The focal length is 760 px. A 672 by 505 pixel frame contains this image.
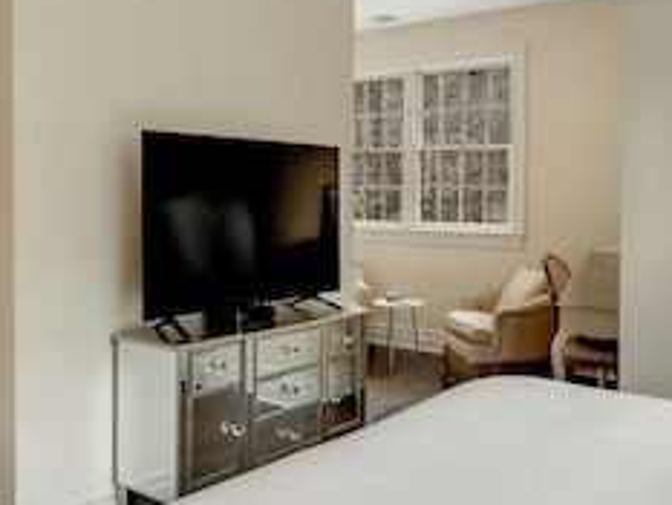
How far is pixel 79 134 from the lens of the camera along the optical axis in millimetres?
2728

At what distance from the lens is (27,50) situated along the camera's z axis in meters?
2.51

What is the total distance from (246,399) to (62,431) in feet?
2.40

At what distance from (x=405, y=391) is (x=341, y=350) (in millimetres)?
1630

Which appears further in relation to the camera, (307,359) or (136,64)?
(307,359)

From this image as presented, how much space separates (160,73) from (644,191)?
263 cm

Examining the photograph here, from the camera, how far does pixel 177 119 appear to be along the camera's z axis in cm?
313

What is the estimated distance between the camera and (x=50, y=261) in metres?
2.66

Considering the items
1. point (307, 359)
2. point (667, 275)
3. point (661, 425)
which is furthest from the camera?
point (667, 275)

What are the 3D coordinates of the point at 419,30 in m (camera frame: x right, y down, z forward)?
(0.68, -1.91, 6.41)

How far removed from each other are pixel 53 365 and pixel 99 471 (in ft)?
1.60

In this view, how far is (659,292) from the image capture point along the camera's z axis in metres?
4.15

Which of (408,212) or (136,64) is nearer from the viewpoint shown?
(136,64)

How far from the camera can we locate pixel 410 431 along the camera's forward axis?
6.61ft

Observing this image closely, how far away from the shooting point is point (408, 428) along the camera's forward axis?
6.69 ft

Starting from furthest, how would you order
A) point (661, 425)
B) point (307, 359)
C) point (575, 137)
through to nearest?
point (575, 137)
point (307, 359)
point (661, 425)

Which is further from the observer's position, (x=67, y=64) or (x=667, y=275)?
(x=667, y=275)

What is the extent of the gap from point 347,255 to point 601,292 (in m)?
1.63

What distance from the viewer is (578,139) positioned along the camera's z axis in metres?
5.75

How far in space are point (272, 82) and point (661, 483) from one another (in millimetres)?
2516

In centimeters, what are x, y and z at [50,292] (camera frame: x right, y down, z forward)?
(-105, 14, 267)

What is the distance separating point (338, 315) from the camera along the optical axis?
3.64m

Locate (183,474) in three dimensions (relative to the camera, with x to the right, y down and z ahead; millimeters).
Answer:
(-583, 817, 2825)
